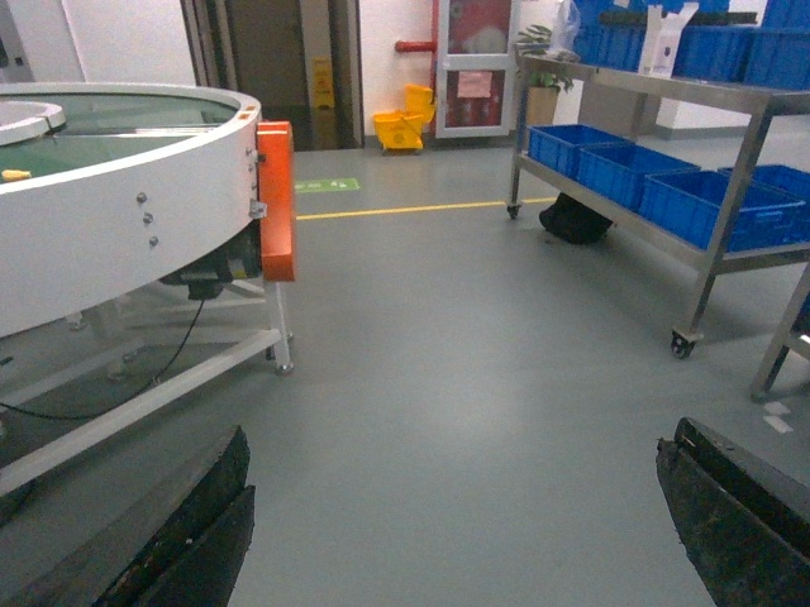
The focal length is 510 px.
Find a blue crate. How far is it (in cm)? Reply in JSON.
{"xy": [614, 171], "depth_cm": 216.4}
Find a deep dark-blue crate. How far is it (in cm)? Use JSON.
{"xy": [681, 201], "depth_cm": 183.2}
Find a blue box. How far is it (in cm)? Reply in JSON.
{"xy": [713, 51], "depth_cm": 186.8}
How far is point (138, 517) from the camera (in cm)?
7.4
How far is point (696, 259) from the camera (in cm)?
175.0
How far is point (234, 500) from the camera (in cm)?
10.1
